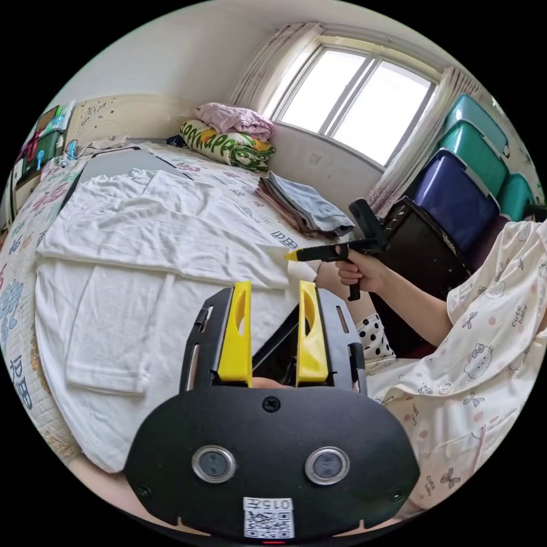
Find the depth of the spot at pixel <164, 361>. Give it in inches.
7.3 in

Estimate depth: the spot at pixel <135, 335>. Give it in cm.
18.4 cm

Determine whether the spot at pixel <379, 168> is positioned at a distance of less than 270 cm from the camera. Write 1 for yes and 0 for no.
1

